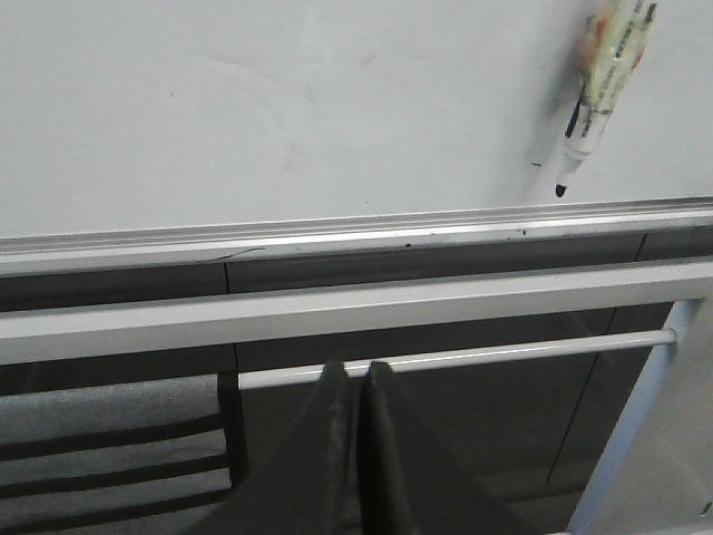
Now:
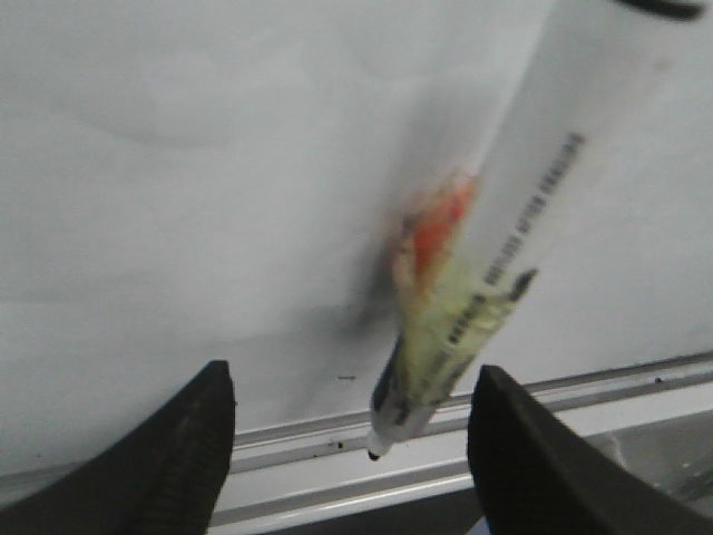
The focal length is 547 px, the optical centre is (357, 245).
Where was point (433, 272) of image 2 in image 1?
[606, 25]
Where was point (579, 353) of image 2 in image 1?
[678, 167]
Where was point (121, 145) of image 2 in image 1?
out of view
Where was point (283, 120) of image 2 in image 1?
out of view
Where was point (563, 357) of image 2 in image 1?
[667, 168]
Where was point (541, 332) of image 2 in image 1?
[653, 135]
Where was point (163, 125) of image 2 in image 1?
out of view
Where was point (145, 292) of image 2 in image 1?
[464, 53]
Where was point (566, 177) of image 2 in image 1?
out of view
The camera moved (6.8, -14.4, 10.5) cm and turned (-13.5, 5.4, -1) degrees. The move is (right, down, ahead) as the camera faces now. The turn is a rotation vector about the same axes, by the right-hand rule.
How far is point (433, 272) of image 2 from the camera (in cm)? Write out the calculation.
Same point in image 1: (606, 25)
Lens distortion: small
Corrected for the turn = (606, 25) rotated by (13.5, -5.4, 1) degrees = (579, -126)
Shift in y = -126 - 272 = -398 px
Pixels from centre = -126 - 245 = -371 px
Depth = (focal length * move down - pixels from centre * move ahead) / shift = (547 * (-14.4) - (-371) * 10.5) / (-398) = (-7876.8 - (-3895.5)) / (-398) = -3981.3 / (-398) = 10.0 cm
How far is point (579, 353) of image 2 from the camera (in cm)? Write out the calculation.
Same point in image 1: (678, 167)
Lens distortion: small
Corrected for the turn = (678, 167) rotated by (13.5, -5.4, 1) degrees = (631, 41)
Shift in y = 41 - 353 = -312 px
Pixels from centre = 41 - 245 = -204 px
Depth = (focal length * move down - pixels from centre * move ahead) / shift = (547 * (-14.4) - (-204) * 10.5) / (-312) = (-7876.8 - (-2142)) / (-312) = -5734.8 / (-312) = 18.4 cm
